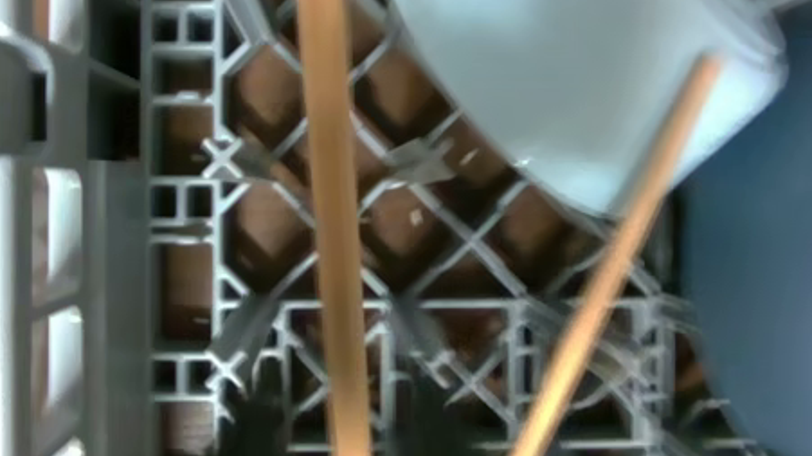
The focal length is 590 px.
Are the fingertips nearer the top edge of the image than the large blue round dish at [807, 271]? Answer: no
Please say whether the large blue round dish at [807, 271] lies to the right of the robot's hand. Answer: yes
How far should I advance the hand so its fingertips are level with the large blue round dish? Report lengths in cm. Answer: 6.4 centimeters
